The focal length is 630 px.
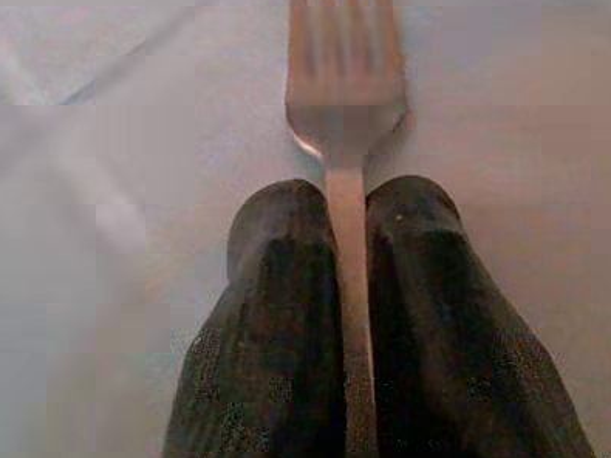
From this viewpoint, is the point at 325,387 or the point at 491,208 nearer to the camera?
the point at 325,387

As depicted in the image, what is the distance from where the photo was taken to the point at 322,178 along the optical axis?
113 millimetres

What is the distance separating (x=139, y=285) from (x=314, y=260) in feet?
0.134

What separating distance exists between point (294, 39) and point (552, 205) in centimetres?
6.1

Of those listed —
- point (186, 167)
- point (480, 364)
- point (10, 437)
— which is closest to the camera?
point (480, 364)

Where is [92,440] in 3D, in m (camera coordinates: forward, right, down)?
(0.092, -0.031, 0.030)

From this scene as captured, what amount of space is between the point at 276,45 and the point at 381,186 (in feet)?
0.139

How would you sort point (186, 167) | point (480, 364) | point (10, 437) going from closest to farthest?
point (480, 364) → point (10, 437) → point (186, 167)

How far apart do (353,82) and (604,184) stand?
0.048m

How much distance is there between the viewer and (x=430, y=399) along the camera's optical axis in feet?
0.211

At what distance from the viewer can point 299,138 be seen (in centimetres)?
11.3

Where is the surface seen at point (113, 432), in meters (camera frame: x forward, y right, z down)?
(0.092, -0.028, 0.029)

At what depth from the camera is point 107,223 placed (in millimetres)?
112

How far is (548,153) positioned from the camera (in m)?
0.108

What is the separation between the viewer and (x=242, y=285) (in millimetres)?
74

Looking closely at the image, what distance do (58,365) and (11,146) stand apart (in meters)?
0.050

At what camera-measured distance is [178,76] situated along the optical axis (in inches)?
5.06

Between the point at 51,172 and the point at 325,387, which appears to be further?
the point at 51,172

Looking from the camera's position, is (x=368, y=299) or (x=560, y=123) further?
(x=560, y=123)

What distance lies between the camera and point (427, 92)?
0.118 metres

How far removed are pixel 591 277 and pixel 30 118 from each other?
11.0 centimetres

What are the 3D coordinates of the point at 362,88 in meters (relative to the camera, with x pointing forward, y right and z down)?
(0.118, 0.011, -0.027)

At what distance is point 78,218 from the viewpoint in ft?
0.372
